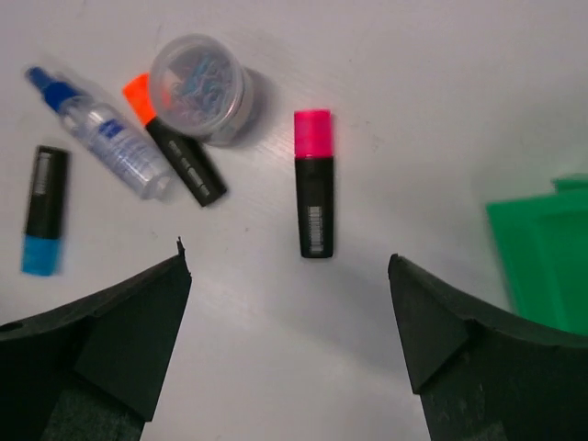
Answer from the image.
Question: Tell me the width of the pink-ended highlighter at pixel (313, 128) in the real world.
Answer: 0.026 m

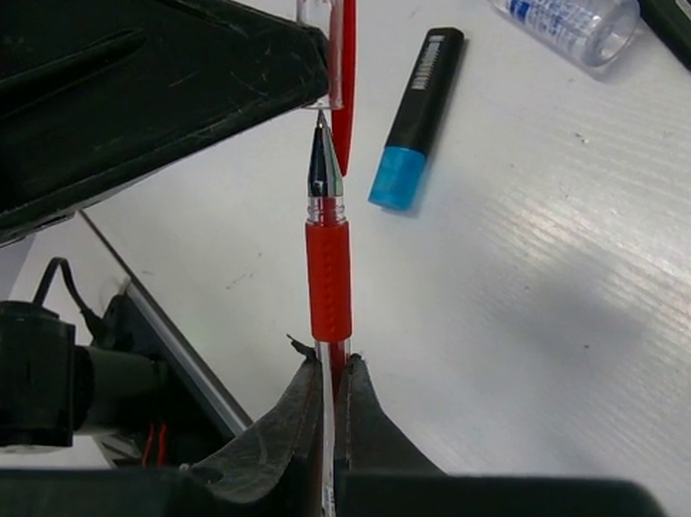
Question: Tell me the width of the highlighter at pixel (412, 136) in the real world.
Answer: 0.025 m

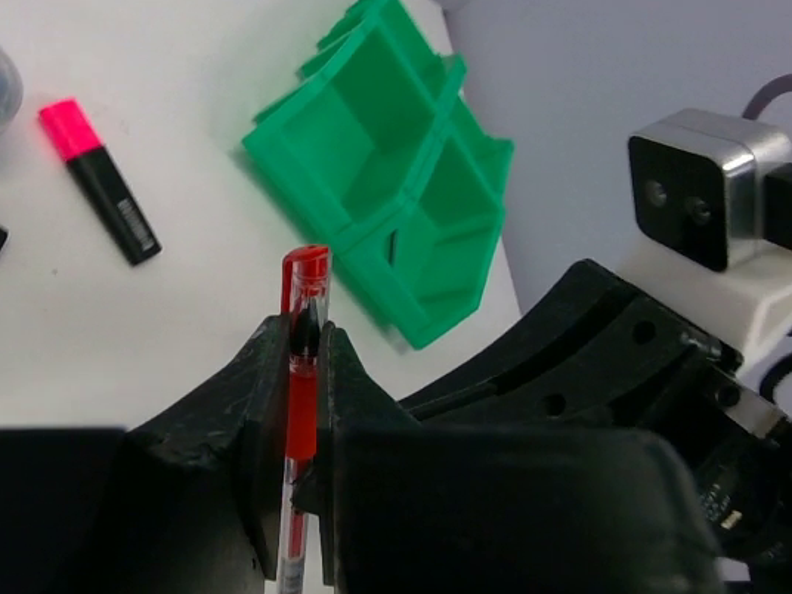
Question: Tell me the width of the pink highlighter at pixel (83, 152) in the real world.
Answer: 0.023 m

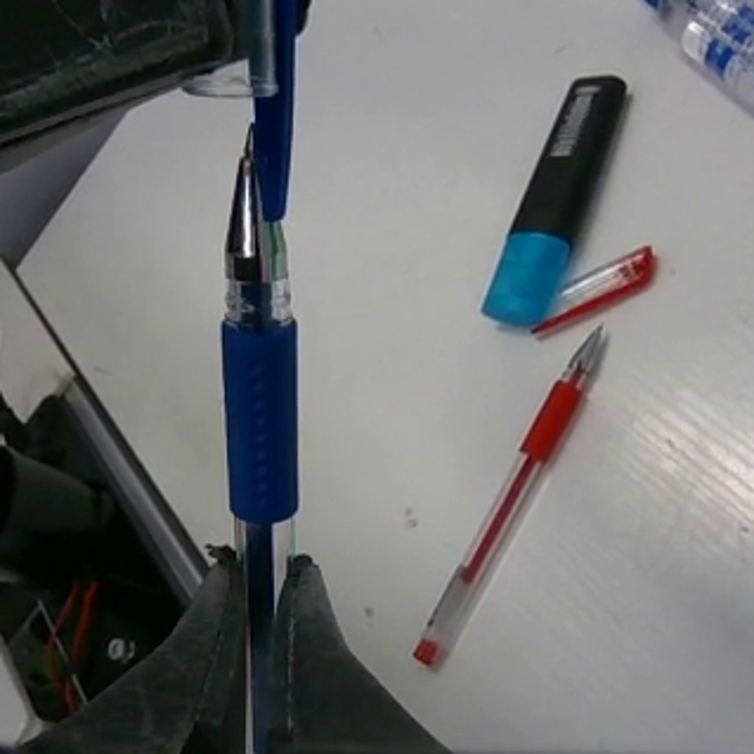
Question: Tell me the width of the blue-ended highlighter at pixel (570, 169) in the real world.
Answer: 0.025 m

